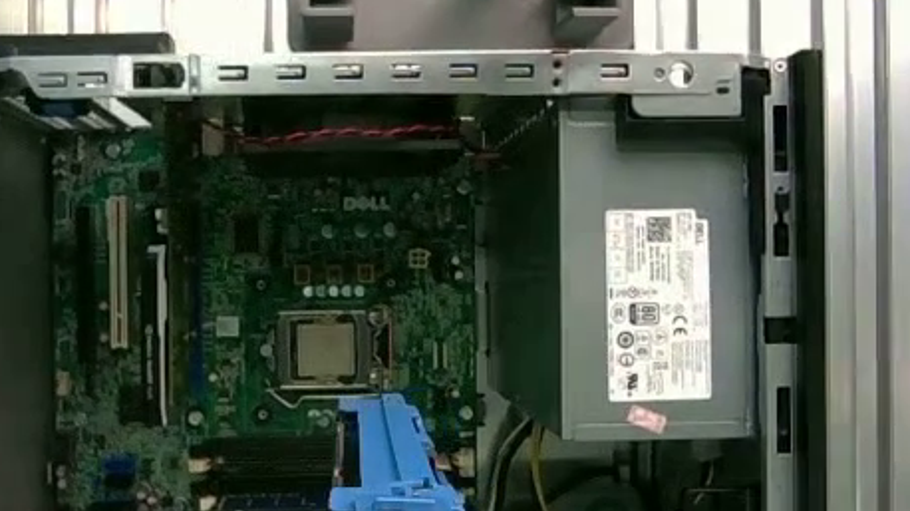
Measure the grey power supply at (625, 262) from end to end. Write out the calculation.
Physical size ≈ 12.6 cm
Endpoints: (625, 124), (625, 438)
Size in pixels = 438 − 124 = 314 px
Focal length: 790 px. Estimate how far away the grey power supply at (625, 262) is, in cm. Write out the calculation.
Depth = focal length × physical size ÷ size in pixels = 790 × 12.6 ÷ 314 = 31.7 cm
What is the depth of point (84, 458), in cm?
45.1
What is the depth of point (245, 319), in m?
0.454
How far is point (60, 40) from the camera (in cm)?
32.9
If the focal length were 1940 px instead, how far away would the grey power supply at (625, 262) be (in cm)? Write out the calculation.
Depth = focal length × physical size ÷ size in pixels = 1940 × 12.6 ÷ 314 = 77.8 cm
